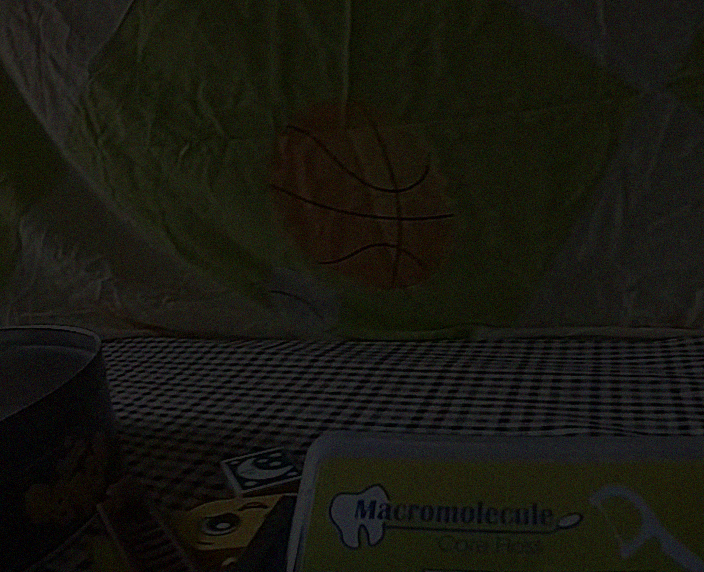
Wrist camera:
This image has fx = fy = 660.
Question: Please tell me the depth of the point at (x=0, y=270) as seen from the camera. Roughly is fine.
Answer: 66 centimeters.

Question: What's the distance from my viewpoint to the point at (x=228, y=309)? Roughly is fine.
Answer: 62 centimeters.

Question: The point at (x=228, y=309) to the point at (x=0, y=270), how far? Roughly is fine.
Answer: 29 centimeters.

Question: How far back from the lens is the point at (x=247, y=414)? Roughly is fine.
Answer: 44 centimeters.

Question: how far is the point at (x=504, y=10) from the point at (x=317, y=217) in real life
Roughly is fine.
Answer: 23 centimeters.

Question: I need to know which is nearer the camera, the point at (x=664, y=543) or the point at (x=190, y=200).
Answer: The point at (x=664, y=543).

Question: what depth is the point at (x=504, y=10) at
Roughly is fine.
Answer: 48 centimeters.

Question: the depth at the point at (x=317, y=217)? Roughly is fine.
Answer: 55 centimeters.

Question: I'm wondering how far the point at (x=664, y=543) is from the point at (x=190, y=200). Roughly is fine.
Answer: 55 centimeters.

